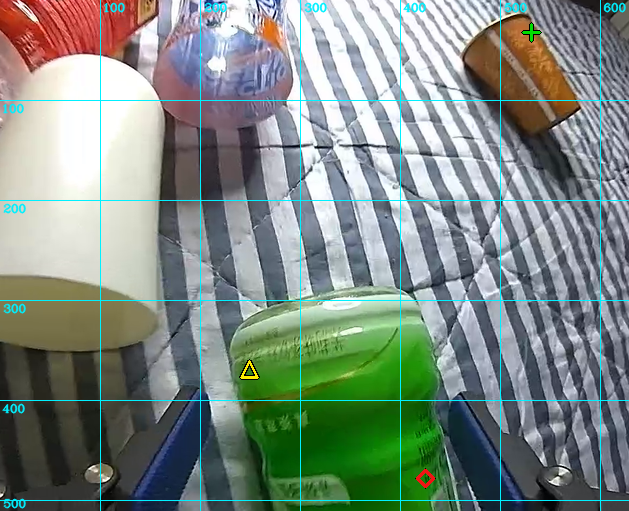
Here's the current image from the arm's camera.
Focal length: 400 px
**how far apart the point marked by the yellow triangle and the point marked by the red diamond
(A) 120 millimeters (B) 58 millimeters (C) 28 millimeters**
(B) 58 millimeters

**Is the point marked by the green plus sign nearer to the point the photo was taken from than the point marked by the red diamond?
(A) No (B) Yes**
(A) No

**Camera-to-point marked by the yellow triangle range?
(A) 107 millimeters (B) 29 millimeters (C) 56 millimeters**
(A) 107 millimeters

